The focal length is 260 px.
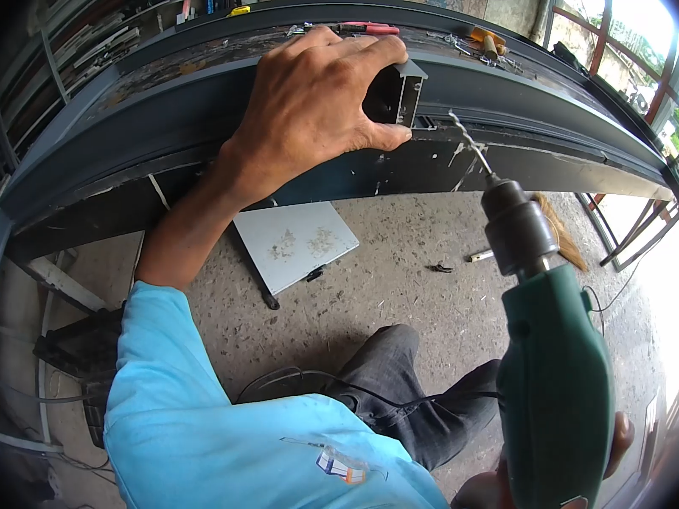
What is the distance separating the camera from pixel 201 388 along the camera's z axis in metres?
0.189

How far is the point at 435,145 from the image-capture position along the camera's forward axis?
0.211 metres

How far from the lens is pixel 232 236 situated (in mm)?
1028

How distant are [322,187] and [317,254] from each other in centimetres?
73.0

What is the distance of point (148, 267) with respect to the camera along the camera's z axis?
0.211 meters

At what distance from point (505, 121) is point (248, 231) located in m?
0.937

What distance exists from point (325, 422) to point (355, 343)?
475 mm

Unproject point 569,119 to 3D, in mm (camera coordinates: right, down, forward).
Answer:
(328, -192, 220)

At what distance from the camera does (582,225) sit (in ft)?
3.707

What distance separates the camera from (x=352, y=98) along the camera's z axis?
0.424 feet

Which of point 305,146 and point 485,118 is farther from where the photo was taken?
point 485,118

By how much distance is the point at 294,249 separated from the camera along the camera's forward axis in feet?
3.163

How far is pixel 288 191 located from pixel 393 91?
0.437ft

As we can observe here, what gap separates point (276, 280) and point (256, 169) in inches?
31.62

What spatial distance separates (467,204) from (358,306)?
28.85 inches

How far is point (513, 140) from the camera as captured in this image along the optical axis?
202mm

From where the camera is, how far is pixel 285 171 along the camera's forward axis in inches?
5.88

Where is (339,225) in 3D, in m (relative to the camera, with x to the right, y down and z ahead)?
(0.000, -0.112, 1.020)

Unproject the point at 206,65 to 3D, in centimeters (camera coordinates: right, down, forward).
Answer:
(-21.3, -29.9, 29.2)
